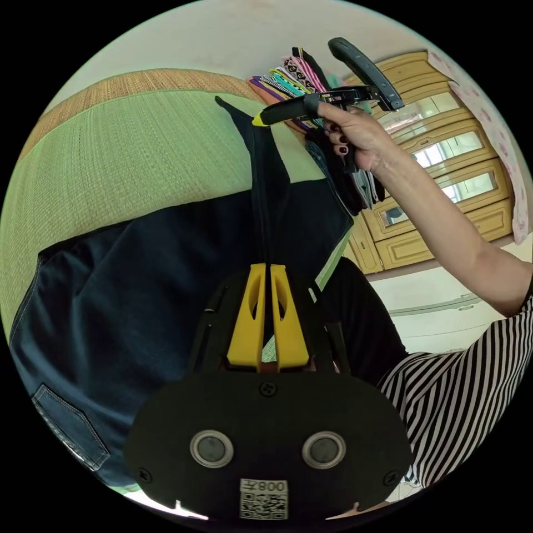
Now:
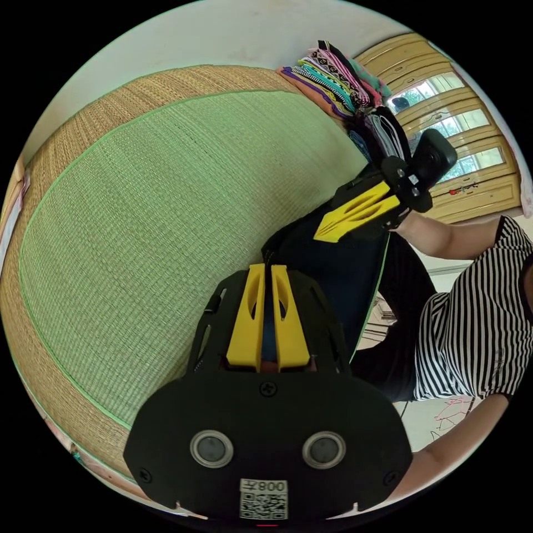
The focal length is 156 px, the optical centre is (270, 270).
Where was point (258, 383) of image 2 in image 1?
on the gripper
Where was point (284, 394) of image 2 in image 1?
on the gripper
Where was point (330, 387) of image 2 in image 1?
on the gripper
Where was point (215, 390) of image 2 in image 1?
on the gripper
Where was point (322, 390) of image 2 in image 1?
on the gripper
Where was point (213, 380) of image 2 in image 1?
on the gripper
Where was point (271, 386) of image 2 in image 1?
on the gripper
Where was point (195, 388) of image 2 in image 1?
on the gripper
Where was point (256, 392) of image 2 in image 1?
on the gripper
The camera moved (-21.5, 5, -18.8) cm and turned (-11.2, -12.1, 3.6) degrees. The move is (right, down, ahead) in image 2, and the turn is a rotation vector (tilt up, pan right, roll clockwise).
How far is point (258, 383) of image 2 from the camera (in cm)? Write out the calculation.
In image 1: it moves with the camera, so can't triangulate
Estimated depth ≈ 4.9 cm
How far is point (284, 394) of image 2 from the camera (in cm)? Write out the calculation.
In image 1: it moves with the camera, so can't triangulate
Estimated depth ≈ 4.6 cm
